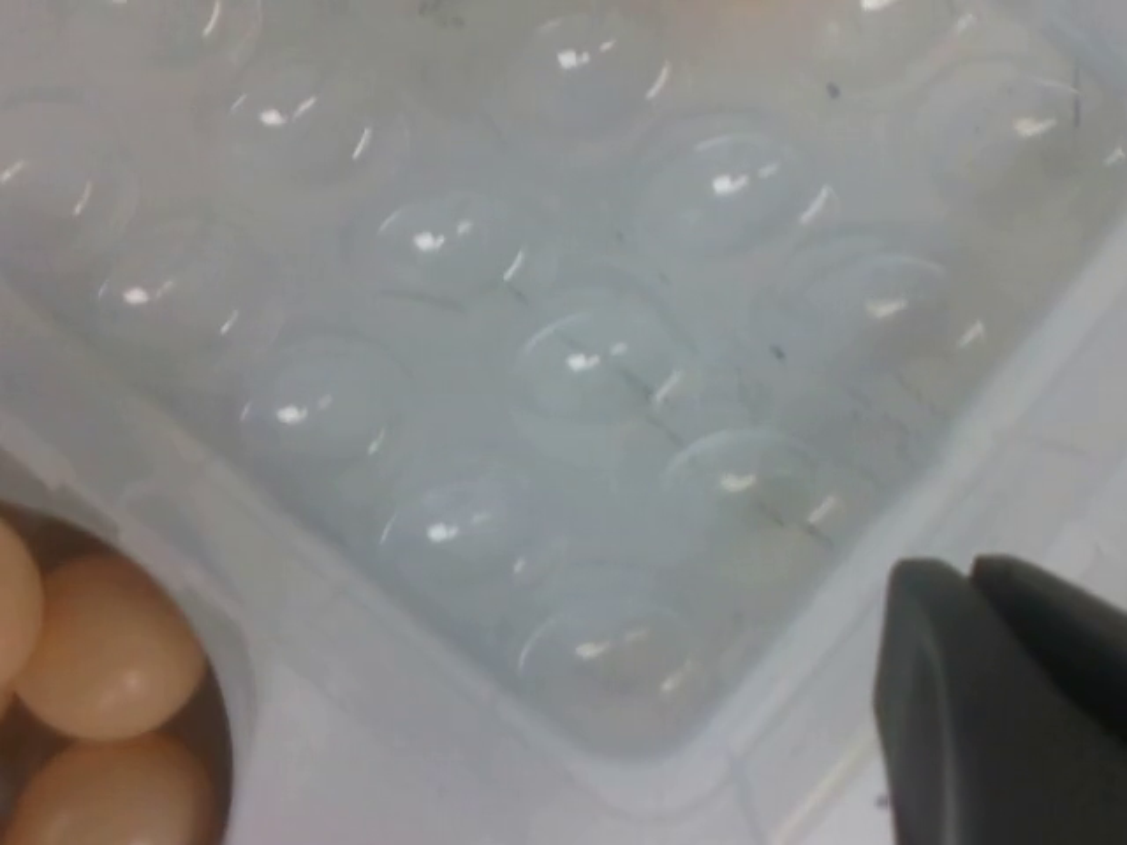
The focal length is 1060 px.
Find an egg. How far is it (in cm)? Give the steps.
Pixel: (115, 664)
Edge pixels: (46, 600), (166, 720)
Apparent size = √((166 − 46)² + (720 − 600)²) = 170 px
Physical size ≈ 3.9 cm
Distance = focal length × physical size / apparent size = 1060 × 3.9 / 170 = 24.3 cm
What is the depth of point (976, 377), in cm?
27.8
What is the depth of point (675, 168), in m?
0.28
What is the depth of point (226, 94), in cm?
28.2
